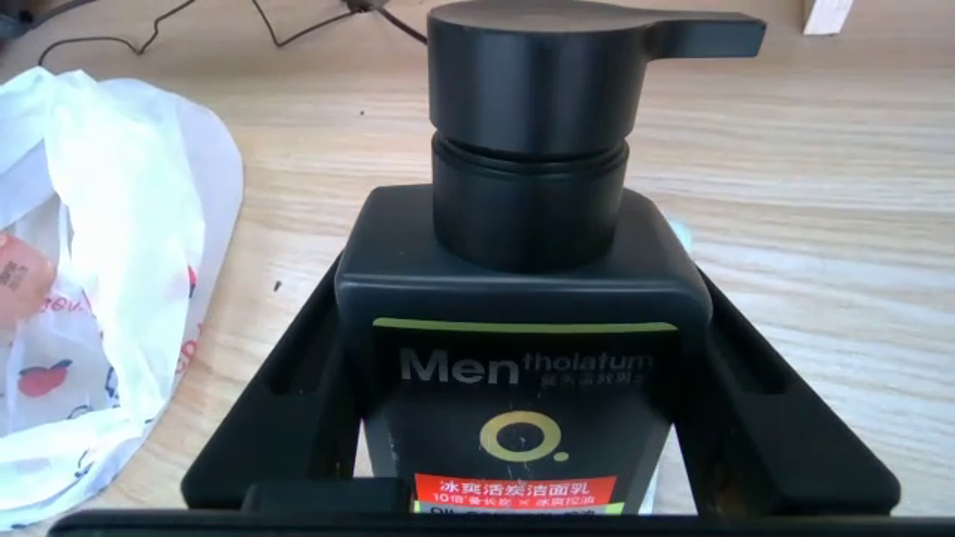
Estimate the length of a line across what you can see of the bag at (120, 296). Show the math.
Physical span: about 23.3 cm
Edge pixels: (120, 81), (120, 467)
Apparent span = 467 - 81 = 386 px
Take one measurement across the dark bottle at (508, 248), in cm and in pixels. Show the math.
Physical span: about 6.7 cm
Edge pixels: (357, 221), (704, 285)
Apparent span = sqrt((704 - 357)^2 + (285 - 221)^2) = 353 px
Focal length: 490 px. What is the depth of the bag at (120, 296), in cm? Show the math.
Distance = focal length * physical span / apparent span = 490 * 23.3 / 386 = 29.6 cm
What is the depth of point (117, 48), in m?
0.485
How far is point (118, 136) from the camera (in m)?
0.289
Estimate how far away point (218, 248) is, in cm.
30.0
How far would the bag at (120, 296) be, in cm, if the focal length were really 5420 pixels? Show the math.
Distance = focal length * physical span / apparent span = 5420 * 23.3 / 386 = 327.2 cm
